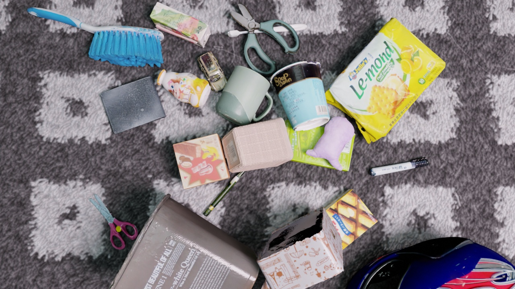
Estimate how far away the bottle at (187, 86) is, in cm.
78.7
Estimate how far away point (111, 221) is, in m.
0.777
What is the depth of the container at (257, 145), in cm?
74.6
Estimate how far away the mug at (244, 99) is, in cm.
78.4
